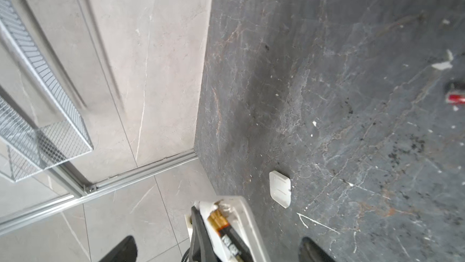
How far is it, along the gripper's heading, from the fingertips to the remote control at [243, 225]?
0.011m.
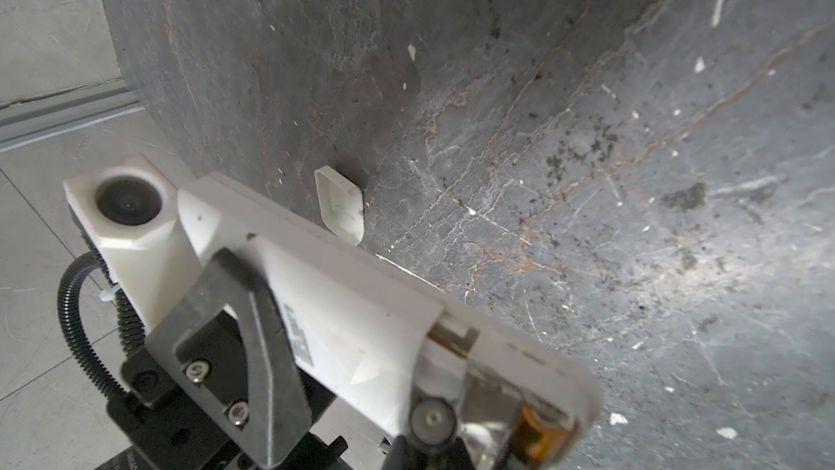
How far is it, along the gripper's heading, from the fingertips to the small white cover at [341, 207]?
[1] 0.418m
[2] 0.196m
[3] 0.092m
2
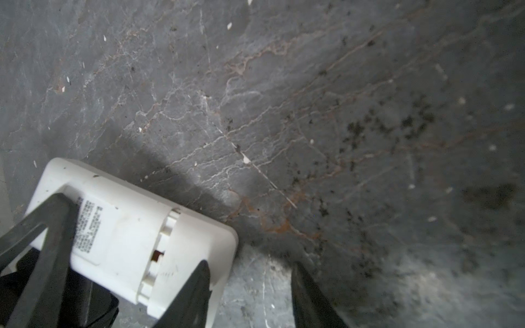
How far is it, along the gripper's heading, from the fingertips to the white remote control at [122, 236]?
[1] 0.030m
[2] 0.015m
2
